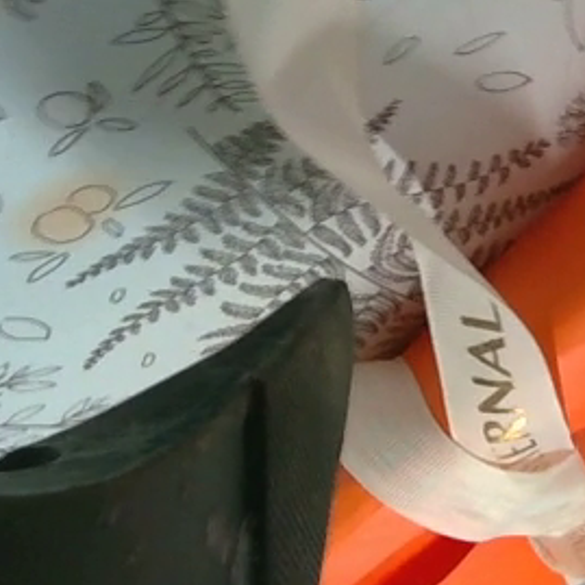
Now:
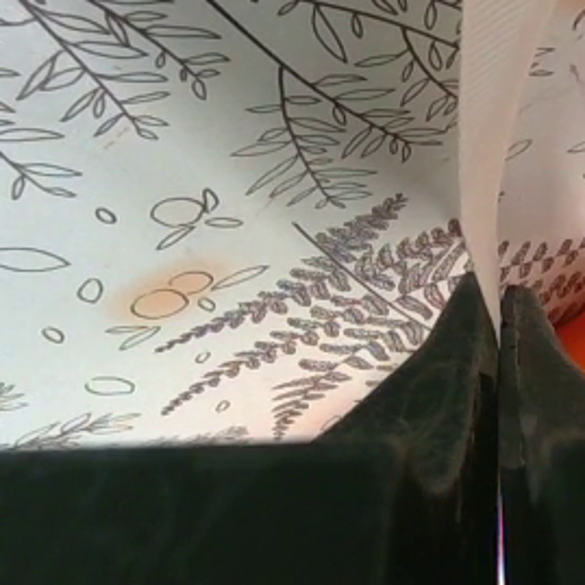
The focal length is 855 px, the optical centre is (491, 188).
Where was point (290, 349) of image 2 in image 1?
[209, 288]
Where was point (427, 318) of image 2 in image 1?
[346, 254]
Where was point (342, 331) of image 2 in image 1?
[260, 267]
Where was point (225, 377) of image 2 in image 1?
[145, 322]
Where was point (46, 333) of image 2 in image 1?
out of view
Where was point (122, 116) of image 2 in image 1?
out of view
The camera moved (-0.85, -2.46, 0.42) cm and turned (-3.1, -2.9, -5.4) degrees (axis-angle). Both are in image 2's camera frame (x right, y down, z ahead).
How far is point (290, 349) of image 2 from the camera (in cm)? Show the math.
In image 1: (209, 288)
Lens distortion: small
Corrected for the turn = (209, 288) rotated by (3.1, 2.9, 5.4) degrees = (251, 216)
Shift in y = 216 − 349 = -133 px
Pixels from centre = 216 − 188 = 28 px
Depth = (focal length × move down − pixels from centre × move ahead) / shift = (855 × (-2.46) − 28 × 0.42) / (-133) = (-2103.3 − 11.76) / (-133) = -2115.06 / (-133) = 15.9 cm
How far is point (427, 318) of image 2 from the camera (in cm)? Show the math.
In image 1: (346, 254)
Lens distortion: small
Corrected for the turn = (346, 254) rotated by (3.1, 2.9, 5.4) degrees = (387, 196)
Shift in y = 196 − 318 = -122 px
Pixels from centre = 196 − 188 = 8 px
Depth = (focal length × move down − pixels from centre × move ahead) / shift = (855 × (-2.46) − 8 × 0.42) / (-122) = (-2103.3 − 3.36) / (-122) = -2106.66 / (-122) = 17.3 cm
